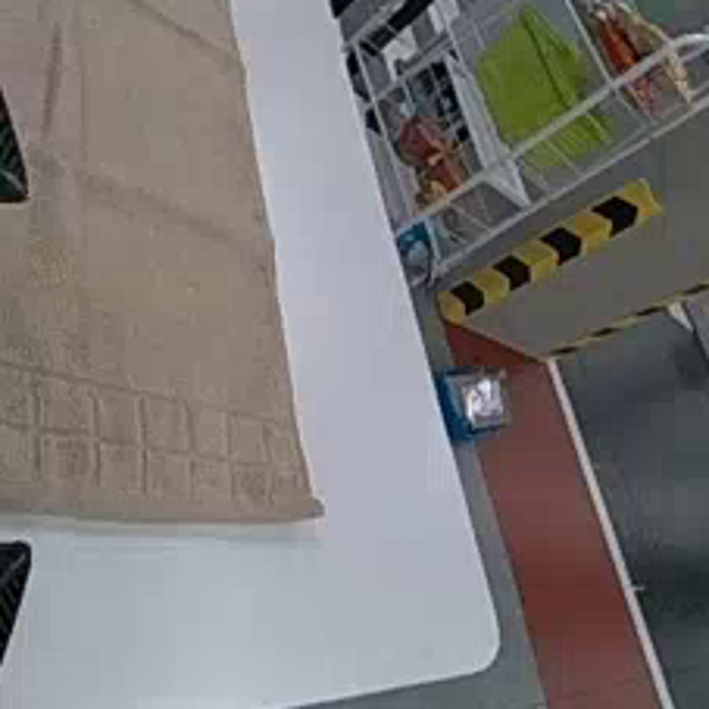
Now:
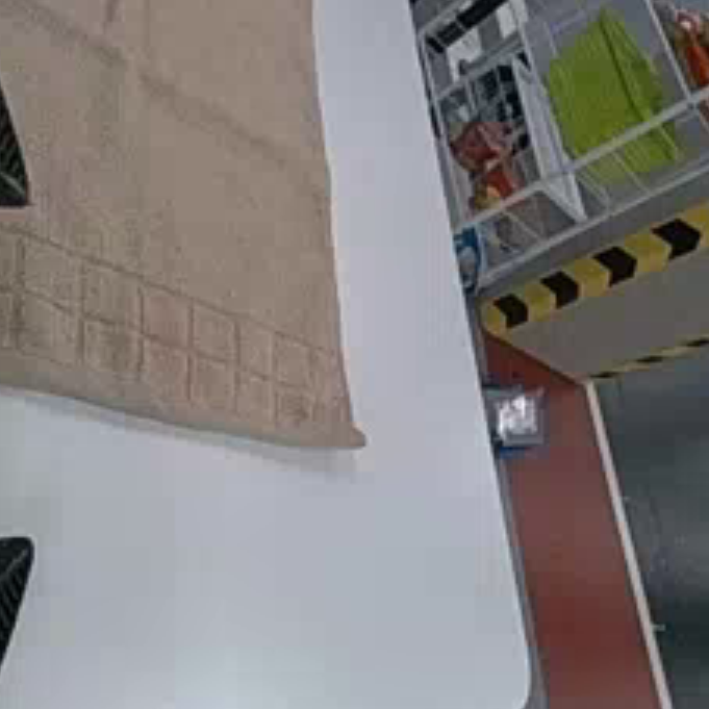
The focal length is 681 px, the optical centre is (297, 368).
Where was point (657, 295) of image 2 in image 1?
[604, 270]
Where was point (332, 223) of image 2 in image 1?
[280, 241]
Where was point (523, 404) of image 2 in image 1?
[488, 386]
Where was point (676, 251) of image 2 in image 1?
[617, 227]
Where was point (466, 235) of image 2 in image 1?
[416, 230]
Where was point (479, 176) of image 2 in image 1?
[423, 172]
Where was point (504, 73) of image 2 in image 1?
[438, 70]
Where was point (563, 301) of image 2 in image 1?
[516, 284]
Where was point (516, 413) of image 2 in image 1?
[482, 396]
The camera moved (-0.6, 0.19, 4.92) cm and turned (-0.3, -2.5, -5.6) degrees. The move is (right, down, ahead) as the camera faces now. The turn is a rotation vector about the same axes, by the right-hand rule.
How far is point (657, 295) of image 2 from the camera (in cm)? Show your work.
Match in image 1: (604, 270)
Lens distortion: small
Corrected for the turn = (604, 270) rotated by (0.3, 2.5, 5.6) degrees = (649, 297)
Disparity in x = 649 - 657 = -8 px, too small to triangulate
Depth ≈ 229.9 cm
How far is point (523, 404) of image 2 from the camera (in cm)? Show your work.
Match in image 1: (488, 386)
Lens distortion: small
Corrected for the turn = (488, 386) rotated by (0.3, 2.5, 5.6) degrees = (518, 403)
Disparity in x = 518 - 523 = -5 px, too small to triangulate
Depth ≈ 215.6 cm
